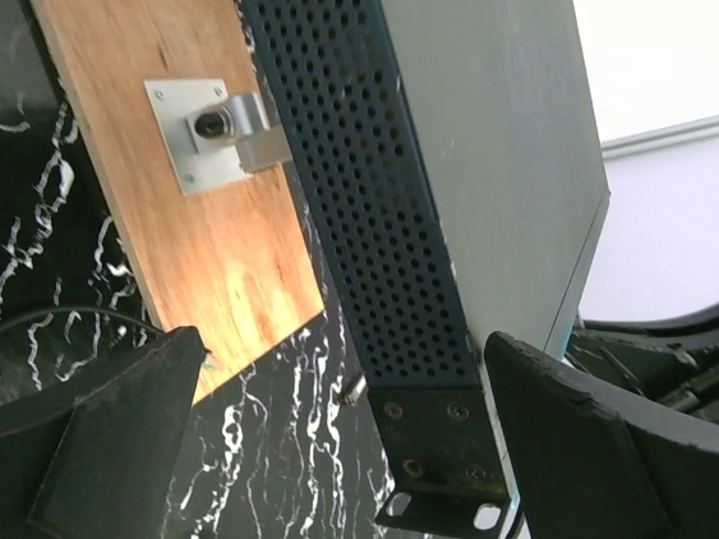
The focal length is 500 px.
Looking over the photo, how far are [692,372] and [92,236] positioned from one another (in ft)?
1.443

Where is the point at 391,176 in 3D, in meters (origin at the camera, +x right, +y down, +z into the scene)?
(0.009, -0.026, 0.143)

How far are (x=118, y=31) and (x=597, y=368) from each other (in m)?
0.460

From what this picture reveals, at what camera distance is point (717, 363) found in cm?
32.7

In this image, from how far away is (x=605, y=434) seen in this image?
8.0 centimetres

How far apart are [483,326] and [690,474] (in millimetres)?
99

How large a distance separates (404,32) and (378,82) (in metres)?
0.016

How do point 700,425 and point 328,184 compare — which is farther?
point 328,184

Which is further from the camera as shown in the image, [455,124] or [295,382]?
[295,382]

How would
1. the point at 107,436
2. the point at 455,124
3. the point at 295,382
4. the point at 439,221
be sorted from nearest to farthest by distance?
the point at 107,436, the point at 439,221, the point at 455,124, the point at 295,382

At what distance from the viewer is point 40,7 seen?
35.3 centimetres

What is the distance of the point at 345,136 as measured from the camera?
14.5 centimetres

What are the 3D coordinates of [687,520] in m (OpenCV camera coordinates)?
(0.041, 0.031, 0.062)

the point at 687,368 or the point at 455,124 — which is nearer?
the point at 455,124

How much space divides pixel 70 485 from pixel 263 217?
1.511ft

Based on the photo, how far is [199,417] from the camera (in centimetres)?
43.7

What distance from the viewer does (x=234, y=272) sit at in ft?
1.571

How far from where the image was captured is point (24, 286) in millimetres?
327

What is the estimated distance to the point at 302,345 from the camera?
0.577m

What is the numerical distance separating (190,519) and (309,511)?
0.562 ft

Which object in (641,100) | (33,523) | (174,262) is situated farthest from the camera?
(641,100)

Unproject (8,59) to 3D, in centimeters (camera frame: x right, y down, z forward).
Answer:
(-24.3, -14.5, 33.8)

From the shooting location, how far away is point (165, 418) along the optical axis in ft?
0.392
